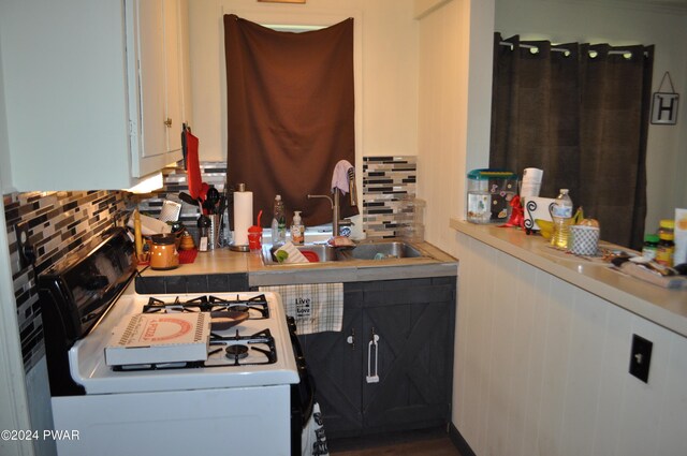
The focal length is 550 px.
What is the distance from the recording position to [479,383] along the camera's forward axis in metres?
2.60

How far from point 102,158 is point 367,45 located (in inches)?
85.0

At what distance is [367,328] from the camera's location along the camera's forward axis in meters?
2.77

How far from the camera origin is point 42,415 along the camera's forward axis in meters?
1.54

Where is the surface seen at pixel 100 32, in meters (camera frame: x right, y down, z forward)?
(-0.62, -0.50, 1.40)

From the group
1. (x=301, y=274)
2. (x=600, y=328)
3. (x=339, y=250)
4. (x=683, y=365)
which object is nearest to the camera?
(x=683, y=365)

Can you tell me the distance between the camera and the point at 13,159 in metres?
1.42

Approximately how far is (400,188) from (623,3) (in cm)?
176

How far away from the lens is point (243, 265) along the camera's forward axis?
2.71 metres

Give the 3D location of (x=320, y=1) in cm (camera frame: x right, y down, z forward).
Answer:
(-13, -130, 316)

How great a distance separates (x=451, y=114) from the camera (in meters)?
2.86

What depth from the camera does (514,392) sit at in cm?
226

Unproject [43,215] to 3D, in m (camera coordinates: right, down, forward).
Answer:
(-0.88, -0.04, 1.62)

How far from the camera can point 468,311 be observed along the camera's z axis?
2713 millimetres

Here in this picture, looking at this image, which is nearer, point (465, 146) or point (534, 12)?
point (465, 146)

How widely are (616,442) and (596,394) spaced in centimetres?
15

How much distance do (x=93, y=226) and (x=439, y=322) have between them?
1710mm

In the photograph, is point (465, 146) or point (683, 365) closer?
point (683, 365)

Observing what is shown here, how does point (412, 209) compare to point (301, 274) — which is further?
point (412, 209)

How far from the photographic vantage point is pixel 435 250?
3.05m

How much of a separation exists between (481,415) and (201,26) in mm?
2510

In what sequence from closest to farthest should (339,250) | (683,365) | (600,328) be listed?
(683,365) < (600,328) < (339,250)

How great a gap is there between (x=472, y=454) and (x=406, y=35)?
235 cm
